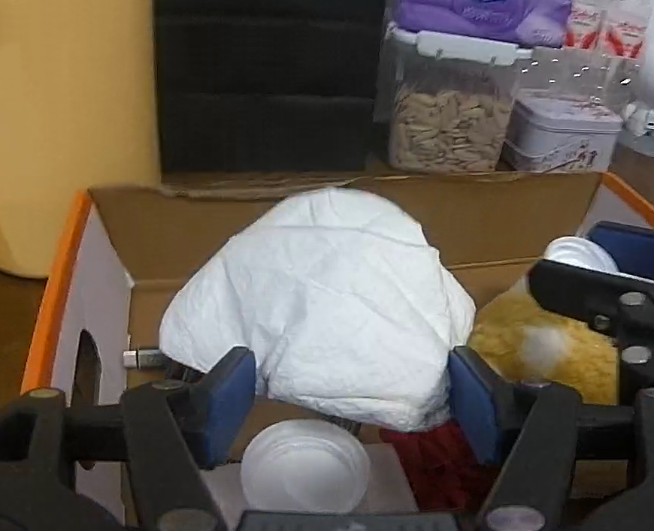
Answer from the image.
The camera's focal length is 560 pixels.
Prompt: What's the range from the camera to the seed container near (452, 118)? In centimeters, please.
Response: approximately 44 cm

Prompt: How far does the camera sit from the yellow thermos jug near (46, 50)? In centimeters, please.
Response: approximately 25 cm

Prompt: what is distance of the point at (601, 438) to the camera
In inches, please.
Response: approximately 4 in

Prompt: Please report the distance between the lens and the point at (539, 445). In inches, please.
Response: approximately 3 in

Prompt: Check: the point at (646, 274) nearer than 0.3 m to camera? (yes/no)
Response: yes

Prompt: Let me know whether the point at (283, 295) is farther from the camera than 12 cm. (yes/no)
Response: yes

